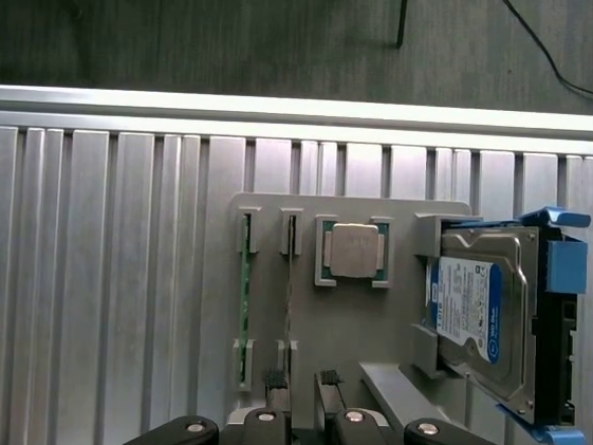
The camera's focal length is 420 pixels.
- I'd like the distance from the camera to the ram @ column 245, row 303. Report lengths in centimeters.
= 33.4
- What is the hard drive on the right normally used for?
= It is normally used to store a computer's files and programs.
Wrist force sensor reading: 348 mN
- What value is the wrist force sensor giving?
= 348 mN
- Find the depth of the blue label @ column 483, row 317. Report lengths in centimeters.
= 25.9
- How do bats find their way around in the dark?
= Many bats use echolocation, making high-pitched sounds and listening for the echoes.
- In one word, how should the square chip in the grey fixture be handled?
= Carefully
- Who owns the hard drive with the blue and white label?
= I can't tell from the photo.
